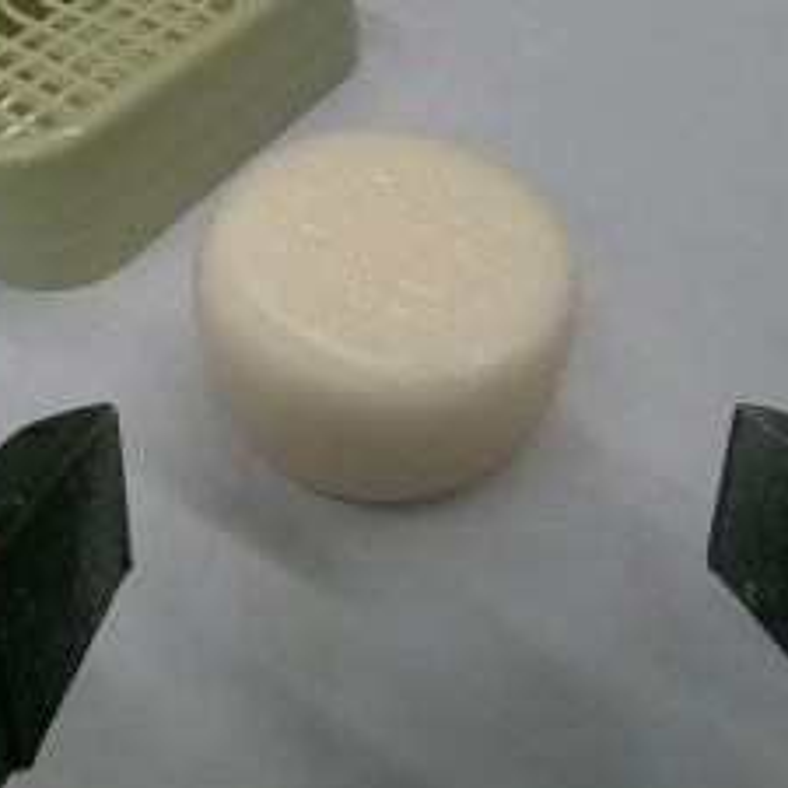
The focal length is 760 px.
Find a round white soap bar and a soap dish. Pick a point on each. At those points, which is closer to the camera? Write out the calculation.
Round white soap bar: pixel (390, 288), depth ≈ 11.8 cm
Soap dish: pixel (50, 131), depth ≈ 14.3 cm
Compare the depths: 11.8 < 14.3
Closer to the camera: round white soap bar
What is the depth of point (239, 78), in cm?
17.1
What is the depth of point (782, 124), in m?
0.201
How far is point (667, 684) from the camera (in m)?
0.124
